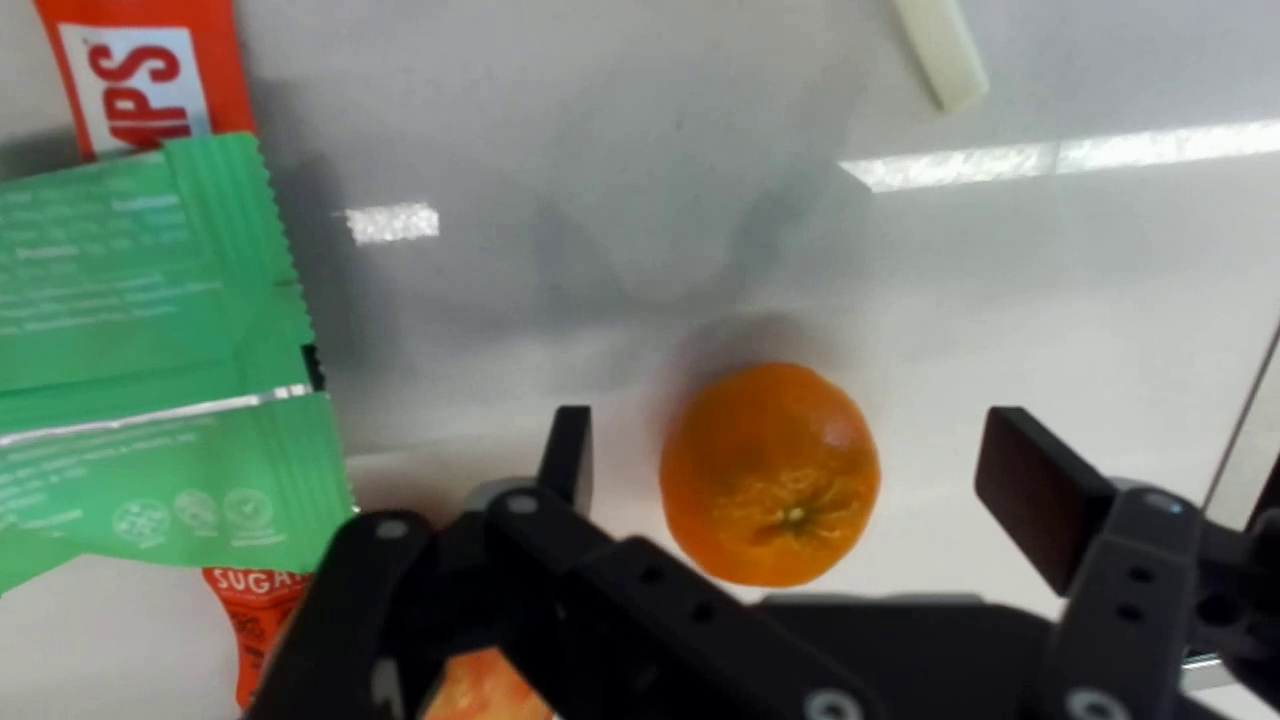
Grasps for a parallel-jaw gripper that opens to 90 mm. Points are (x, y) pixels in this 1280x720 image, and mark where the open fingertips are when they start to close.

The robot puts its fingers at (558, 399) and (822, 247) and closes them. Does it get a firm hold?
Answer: No

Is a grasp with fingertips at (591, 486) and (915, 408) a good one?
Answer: Yes

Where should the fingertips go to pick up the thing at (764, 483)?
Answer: [[617, 506], [894, 382]]

